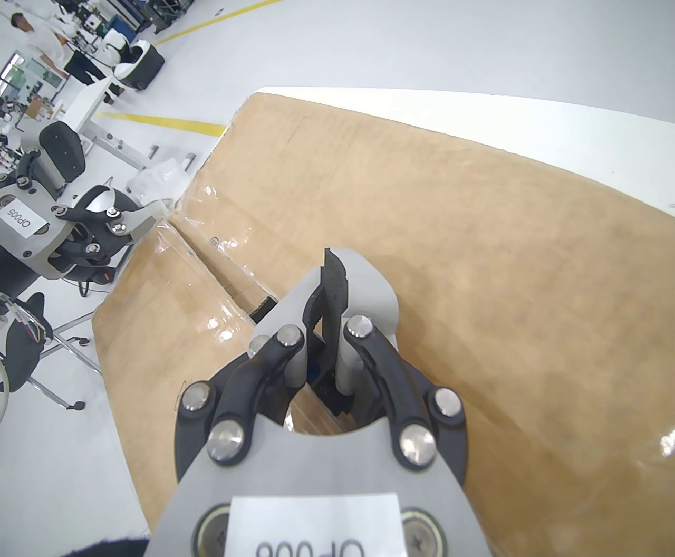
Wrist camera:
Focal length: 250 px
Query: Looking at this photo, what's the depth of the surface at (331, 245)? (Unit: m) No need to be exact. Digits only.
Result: 0.12
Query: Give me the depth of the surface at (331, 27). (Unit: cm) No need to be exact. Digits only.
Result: 153
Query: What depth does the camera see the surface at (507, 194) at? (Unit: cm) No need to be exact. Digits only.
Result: 9
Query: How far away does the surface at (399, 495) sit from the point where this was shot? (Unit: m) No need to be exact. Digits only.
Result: 0.05
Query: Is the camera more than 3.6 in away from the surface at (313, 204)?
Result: Yes.
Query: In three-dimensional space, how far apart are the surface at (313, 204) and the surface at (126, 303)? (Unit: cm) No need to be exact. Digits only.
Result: 16
